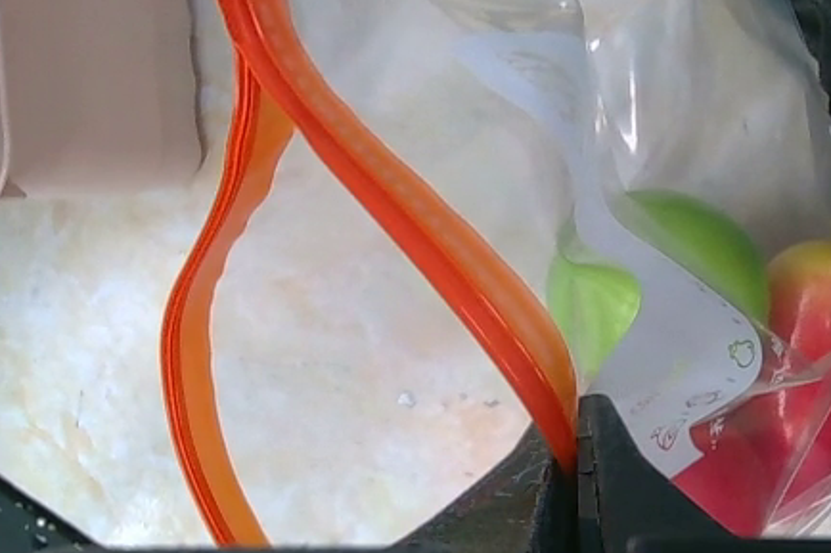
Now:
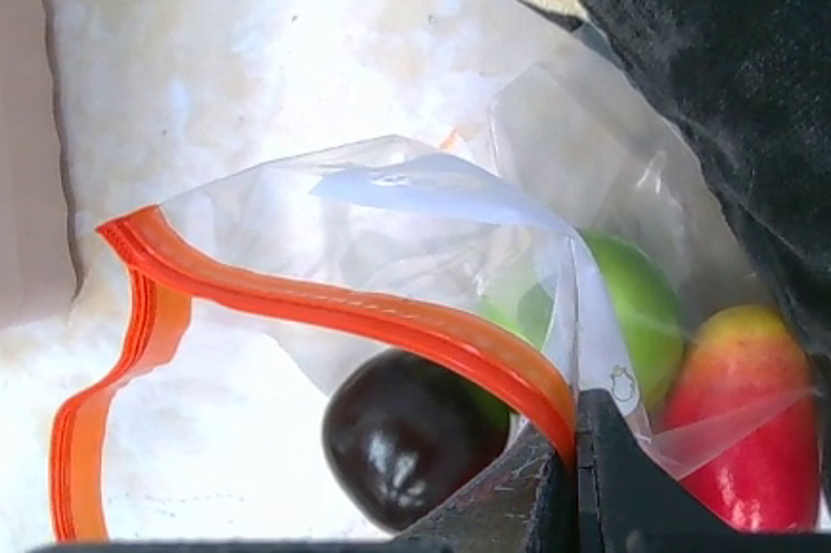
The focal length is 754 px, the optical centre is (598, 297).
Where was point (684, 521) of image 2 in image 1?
on the gripper
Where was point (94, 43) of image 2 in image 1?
out of view
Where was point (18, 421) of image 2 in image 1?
[141, 284]
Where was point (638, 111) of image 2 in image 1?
[753, 11]
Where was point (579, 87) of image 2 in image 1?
out of view
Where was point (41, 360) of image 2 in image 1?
[164, 227]
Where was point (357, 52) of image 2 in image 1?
out of view
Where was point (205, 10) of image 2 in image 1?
out of view
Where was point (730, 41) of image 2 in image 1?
out of view
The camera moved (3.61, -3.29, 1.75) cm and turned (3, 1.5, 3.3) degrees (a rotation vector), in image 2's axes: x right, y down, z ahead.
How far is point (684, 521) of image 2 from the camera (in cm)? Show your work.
In image 1: it moves with the camera, so can't triangulate
Estimated depth ≈ 8.2 cm
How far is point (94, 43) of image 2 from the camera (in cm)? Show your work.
In image 1: out of view, so can't triangulate
Estimated depth ≈ 34.3 cm
